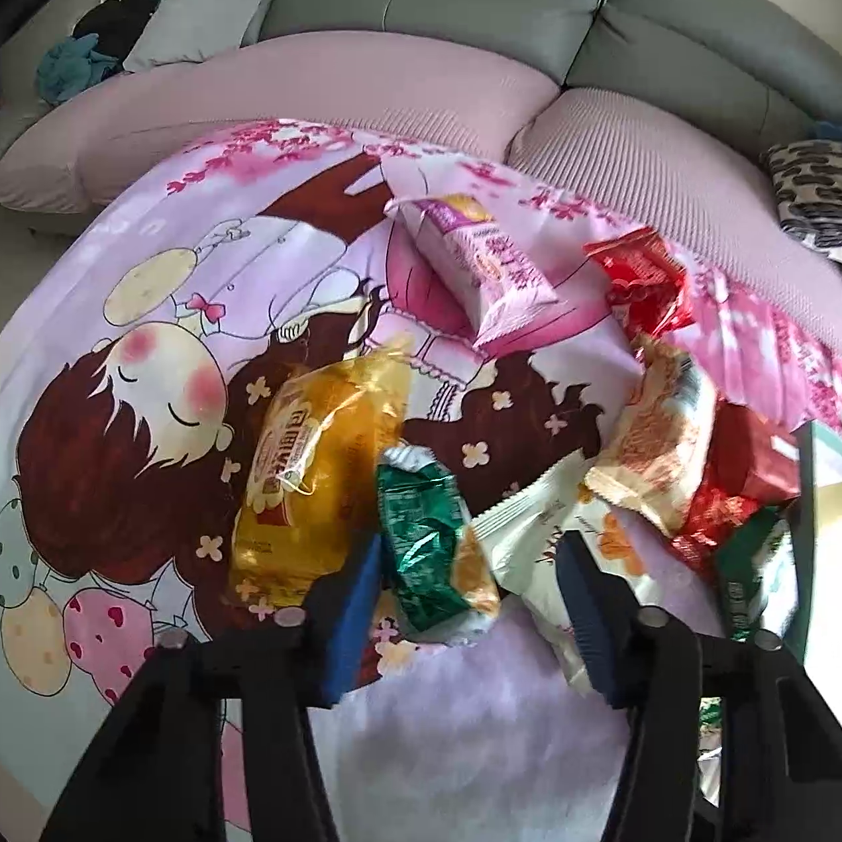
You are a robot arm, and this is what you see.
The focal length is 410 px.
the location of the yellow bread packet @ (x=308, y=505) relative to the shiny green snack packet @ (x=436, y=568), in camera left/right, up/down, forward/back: 4.0 centimetres left, 1.7 centimetres up and 0.4 centimetres forward
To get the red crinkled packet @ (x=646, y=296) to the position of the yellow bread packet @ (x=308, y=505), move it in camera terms 15.8 centimetres left, 10.7 centimetres down and 10.2 centimetres back.
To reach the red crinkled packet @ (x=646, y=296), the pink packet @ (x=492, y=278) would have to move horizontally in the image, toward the right.
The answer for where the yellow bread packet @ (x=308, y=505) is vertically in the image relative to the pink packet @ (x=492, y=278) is down.
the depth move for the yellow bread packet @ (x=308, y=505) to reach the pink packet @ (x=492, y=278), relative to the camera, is farther
